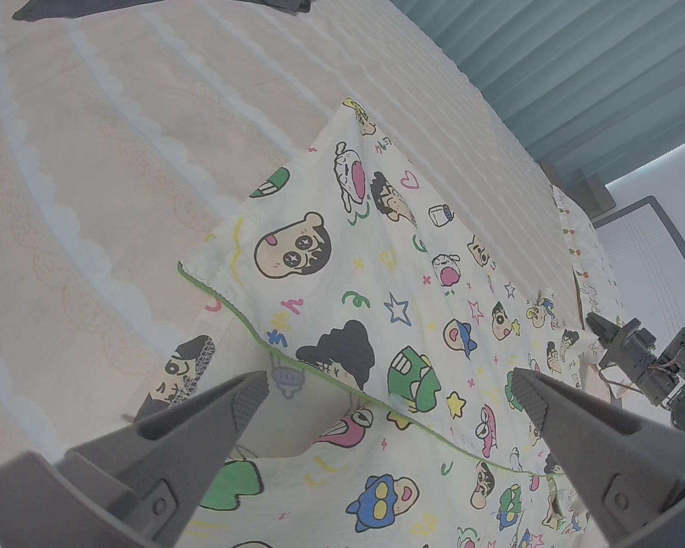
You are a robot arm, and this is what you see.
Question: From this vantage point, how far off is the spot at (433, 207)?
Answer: 272 millimetres

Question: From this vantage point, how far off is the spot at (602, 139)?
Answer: 851 millimetres

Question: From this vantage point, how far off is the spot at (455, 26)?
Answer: 816 millimetres

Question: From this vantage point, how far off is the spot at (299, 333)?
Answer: 151 millimetres

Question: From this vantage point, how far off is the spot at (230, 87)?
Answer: 183 millimetres

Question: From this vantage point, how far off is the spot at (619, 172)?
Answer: 900 millimetres

